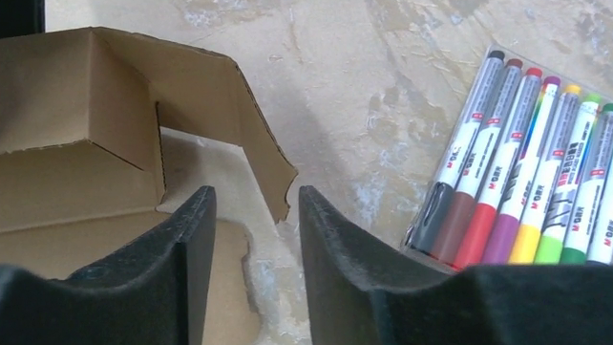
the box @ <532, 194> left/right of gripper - right
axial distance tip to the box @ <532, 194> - 3.9 cm
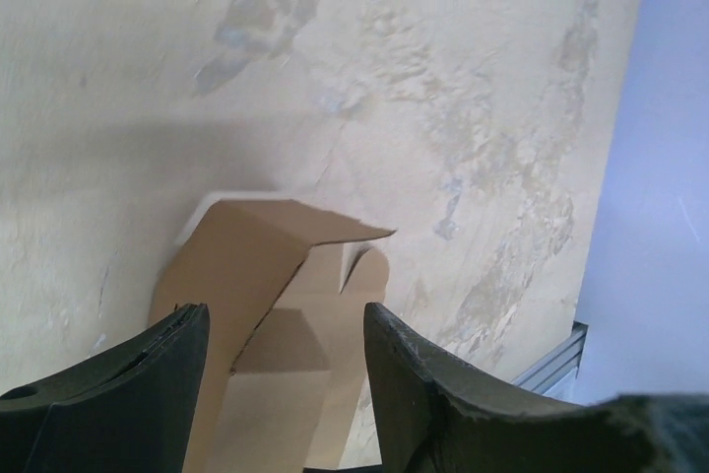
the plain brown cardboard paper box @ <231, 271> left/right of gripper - left
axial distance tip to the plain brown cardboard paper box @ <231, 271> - 3.3 cm
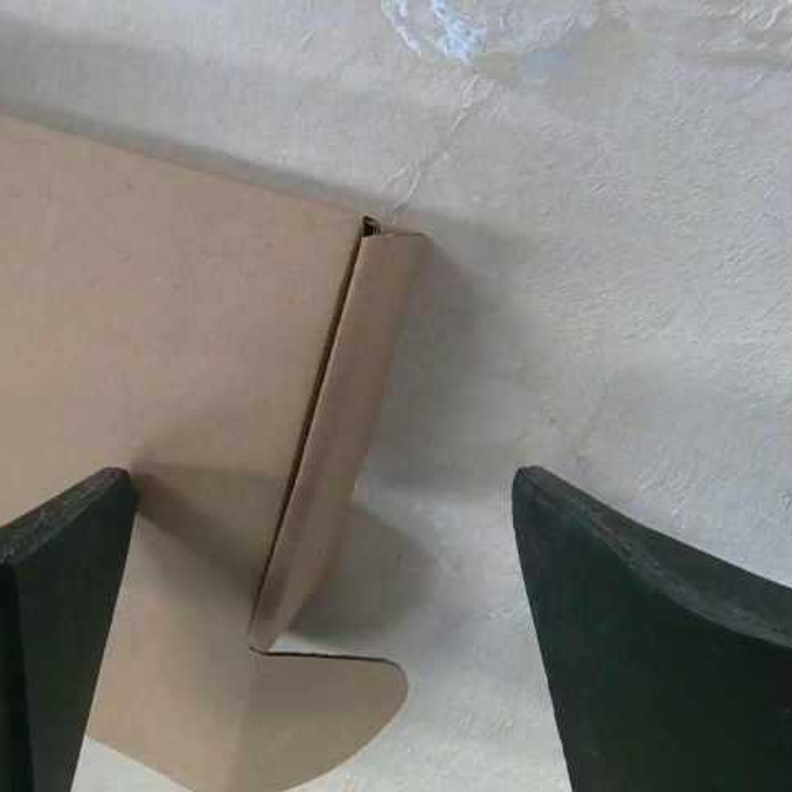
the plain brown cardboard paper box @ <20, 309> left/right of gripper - left
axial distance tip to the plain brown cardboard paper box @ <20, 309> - 2.9 cm
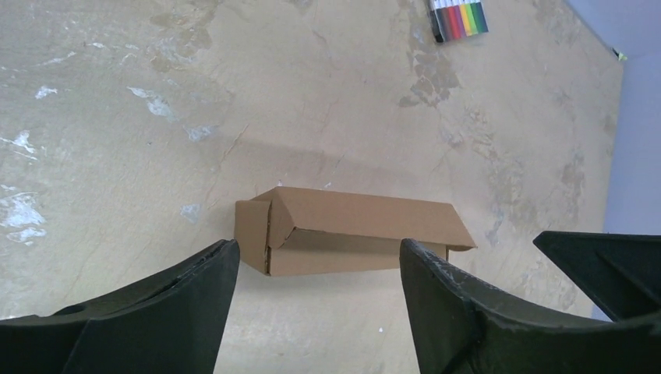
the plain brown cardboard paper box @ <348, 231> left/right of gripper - right
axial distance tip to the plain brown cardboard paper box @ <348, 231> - 4.7 cm
